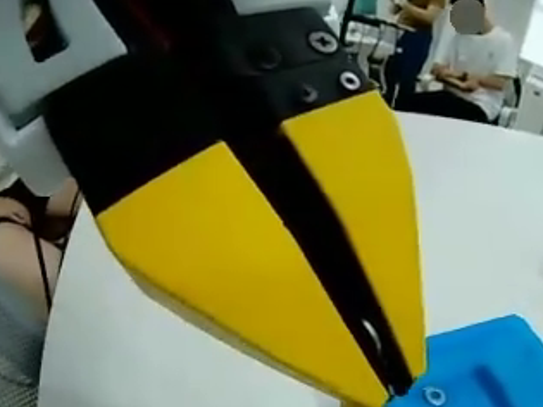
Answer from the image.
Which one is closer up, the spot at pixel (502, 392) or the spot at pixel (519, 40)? the spot at pixel (502, 392)
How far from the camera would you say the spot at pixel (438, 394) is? 19.8 centimeters
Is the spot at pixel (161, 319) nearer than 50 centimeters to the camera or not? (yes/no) yes
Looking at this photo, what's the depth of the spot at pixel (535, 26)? 333.6 centimeters
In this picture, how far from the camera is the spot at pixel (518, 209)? 43.1 centimeters
